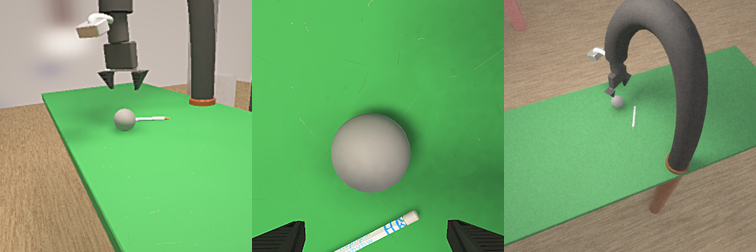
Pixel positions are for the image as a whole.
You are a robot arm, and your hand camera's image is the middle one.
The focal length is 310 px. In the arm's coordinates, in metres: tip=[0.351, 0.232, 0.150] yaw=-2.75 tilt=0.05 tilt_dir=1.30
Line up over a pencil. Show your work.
Pencil: pixel (363, 241)
Spot straight below the gripper: (375, 181)
Error right in the picture ≈ -0.009 m
Error up in the picture ≈ -0.084 m
Picture right, in the arm's axes = (cos(yaw), sin(yaw)) = (cos(-2.75), sin(-2.75)) = (-0.924, -0.382)
Picture up, in the arm's axes = (-sin(yaw), cos(yaw)) = (0.382, -0.924)
Move = error right · picture right + error up · picture up = -0.009 · (-0.924, -0.382) + (-0.084) · (0.382, -0.924) = (-0.024, 0.081) m
New position = tip + move = (0.351, 0.232) + (-0.024, 0.081) = (0.327, 0.313) m
Distance to move = √((-0.024)² + 0.081²) = 0.084 m
Lined up already (within 0.02 m)? 0.084 ≥ 0.02, so no
